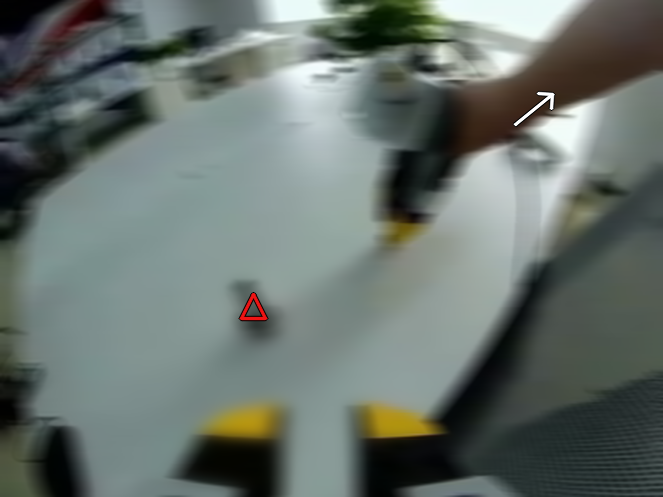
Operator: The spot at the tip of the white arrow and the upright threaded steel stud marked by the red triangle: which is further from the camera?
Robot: the upright threaded steel stud marked by the red triangle
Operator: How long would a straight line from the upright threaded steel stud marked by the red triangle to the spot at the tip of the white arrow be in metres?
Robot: ~0.330m
